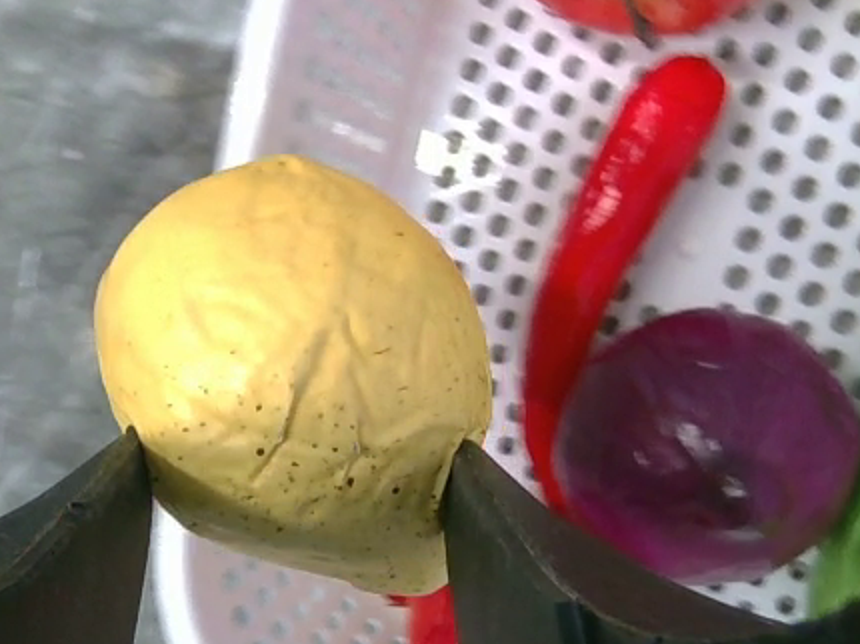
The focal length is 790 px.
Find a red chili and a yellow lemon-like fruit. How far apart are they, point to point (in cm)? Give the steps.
Red chili: pixel (663, 127), depth ≈ 21.6 cm
Yellow lemon-like fruit: pixel (295, 343), depth ≈ 12.3 cm
Offset across the image ≈ 11.6 cm
Depth offset = 21.6 - 12.3 = 9.3 cm
Distance = √(offset across the image² + depth offset²) = √(11.6² + 9.3²) = 14.9 cm
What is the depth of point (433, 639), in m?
0.229
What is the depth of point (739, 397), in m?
0.188
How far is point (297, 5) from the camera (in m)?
0.198
